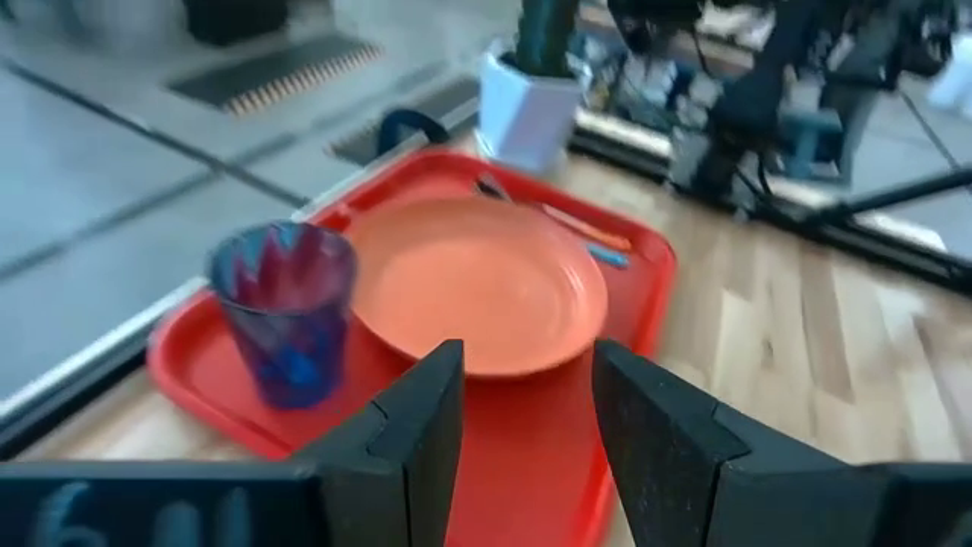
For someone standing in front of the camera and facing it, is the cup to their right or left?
right
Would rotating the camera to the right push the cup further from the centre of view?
yes
